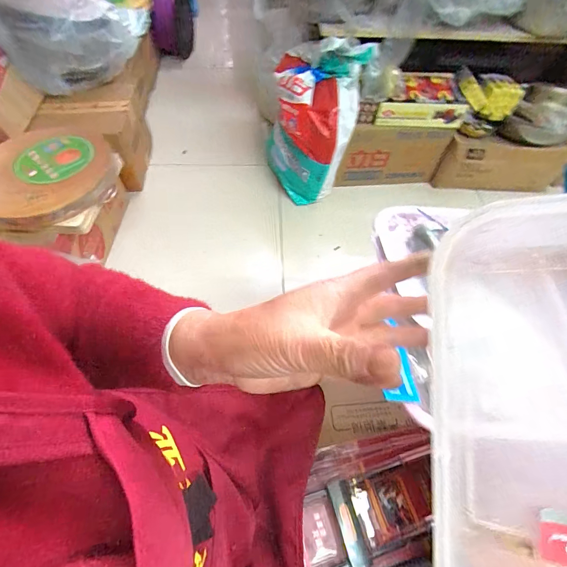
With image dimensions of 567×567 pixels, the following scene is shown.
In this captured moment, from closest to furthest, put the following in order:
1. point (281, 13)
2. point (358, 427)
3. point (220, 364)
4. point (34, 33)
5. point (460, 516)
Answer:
point (220, 364) < point (460, 516) < point (358, 427) < point (34, 33) < point (281, 13)

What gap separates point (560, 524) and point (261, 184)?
1.307 metres

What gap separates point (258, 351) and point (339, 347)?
44mm

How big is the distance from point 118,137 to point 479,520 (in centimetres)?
125.6

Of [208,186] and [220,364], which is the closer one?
[220,364]

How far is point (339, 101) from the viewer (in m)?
1.011

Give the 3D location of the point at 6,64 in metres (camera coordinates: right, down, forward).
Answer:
(-0.816, -0.644, 0.975)

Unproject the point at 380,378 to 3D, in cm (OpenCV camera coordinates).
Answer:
(4.3, 4.2, 14.5)

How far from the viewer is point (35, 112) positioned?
42.99 inches

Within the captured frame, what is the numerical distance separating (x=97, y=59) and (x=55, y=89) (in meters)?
0.185

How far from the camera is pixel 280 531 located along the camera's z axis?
1.582 feet

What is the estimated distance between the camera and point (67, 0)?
1.030 meters

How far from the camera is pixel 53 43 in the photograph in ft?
3.283

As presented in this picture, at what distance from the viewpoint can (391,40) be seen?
3.444 ft

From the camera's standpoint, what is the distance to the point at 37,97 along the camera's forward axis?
3.433 feet

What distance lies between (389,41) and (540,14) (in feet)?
1.899

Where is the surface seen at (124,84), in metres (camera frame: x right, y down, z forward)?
(-0.546, -0.685, 1.138)

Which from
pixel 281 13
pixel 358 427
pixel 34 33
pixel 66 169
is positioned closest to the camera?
pixel 358 427

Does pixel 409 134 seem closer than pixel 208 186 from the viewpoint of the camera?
Yes

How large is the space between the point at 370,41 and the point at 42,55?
3.367 feet

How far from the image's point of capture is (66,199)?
81.3 cm

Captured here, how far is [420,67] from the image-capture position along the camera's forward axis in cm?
120.8
